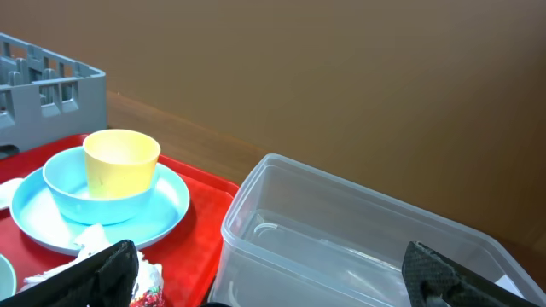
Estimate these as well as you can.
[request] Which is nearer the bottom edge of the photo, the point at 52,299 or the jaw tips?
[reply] the point at 52,299
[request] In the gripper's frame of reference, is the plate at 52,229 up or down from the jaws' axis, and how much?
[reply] down by 118 millimeters
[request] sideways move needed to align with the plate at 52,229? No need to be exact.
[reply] left by 225 millimeters
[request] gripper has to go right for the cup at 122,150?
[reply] no
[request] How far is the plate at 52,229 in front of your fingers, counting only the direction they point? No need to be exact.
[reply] approx. 149 millimeters
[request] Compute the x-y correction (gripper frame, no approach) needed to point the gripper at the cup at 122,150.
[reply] left by 168 millimeters, then down by 55 millimeters
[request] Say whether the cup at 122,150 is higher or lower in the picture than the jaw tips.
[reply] higher
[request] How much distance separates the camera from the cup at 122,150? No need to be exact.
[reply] approx. 309 millimeters
